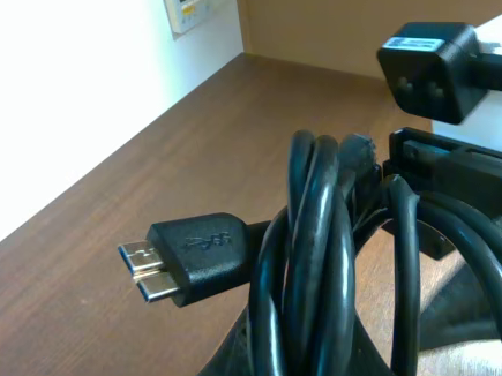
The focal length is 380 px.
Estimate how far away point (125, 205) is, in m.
0.606
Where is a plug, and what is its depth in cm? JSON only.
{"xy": [192, 262], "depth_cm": 9.4}
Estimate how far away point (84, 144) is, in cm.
64.5
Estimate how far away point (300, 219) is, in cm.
8.4
